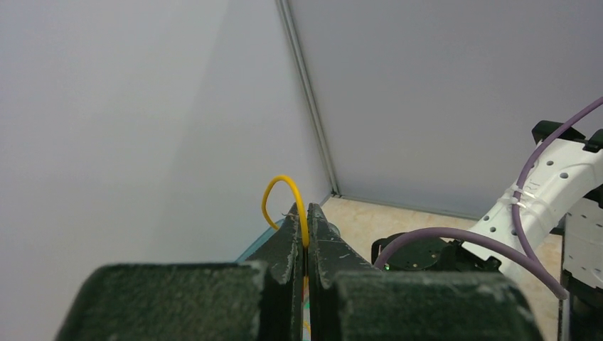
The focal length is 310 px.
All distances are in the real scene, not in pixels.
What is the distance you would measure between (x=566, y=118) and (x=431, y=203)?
440 millimetres

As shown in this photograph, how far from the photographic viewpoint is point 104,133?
609 millimetres

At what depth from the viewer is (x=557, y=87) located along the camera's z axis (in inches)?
26.66

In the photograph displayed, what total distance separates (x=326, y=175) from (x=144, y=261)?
72.3 cm

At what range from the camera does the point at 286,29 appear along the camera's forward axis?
979mm

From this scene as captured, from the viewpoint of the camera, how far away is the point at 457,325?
1.17 inches

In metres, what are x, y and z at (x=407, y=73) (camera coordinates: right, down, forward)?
(0.280, -0.271, 0.853)

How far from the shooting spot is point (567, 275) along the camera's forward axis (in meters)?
0.53

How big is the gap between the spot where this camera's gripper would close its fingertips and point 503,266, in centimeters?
28.2

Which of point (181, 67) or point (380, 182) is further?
point (380, 182)

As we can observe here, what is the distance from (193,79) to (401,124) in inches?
23.98

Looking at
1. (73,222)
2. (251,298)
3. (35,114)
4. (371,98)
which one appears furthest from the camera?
(371,98)

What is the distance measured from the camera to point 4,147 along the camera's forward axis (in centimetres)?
49.8

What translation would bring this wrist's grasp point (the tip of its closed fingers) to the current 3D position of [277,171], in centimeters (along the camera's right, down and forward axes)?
(-9.4, -1.6, 85.6)

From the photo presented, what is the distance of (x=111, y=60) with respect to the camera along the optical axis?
23.96 inches

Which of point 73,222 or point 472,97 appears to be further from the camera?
point 472,97

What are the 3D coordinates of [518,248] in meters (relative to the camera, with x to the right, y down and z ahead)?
(0.231, 0.085, 0.331)

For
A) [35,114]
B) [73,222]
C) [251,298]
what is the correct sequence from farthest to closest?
[73,222] > [35,114] > [251,298]

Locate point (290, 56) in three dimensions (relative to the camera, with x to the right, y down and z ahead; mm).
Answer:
(-53, -375, 1008)

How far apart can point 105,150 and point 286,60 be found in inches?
23.79

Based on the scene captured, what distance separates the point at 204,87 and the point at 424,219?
0.74m

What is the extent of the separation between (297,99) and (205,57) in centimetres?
36.4

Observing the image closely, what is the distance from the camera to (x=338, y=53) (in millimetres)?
942

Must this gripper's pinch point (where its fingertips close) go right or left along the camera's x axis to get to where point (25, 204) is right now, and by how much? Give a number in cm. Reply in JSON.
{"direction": "left", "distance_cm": 48.5}

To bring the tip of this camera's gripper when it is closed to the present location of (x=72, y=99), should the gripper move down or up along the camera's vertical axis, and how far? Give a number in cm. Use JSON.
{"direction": "up", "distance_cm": 15.1}

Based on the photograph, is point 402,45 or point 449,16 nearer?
point 449,16

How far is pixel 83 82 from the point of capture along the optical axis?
57.4 cm
